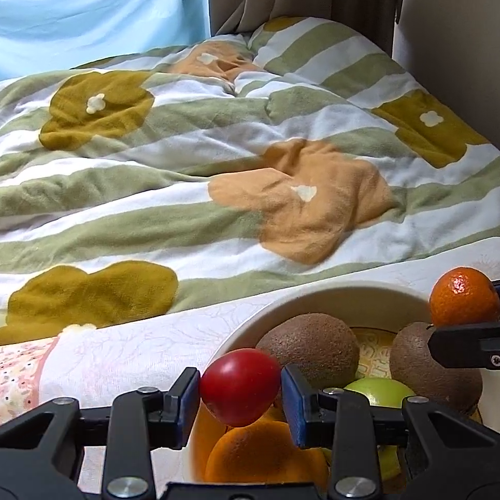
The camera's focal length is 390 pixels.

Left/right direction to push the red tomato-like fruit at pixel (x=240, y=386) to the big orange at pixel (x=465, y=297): right.
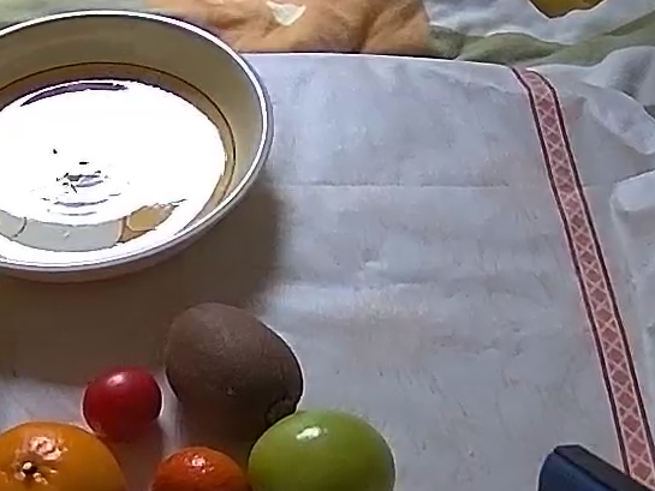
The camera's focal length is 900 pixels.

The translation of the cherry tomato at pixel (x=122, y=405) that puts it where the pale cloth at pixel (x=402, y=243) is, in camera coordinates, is 5.2 inches to the right, 2.7 inches up and 3.4 inches forward.
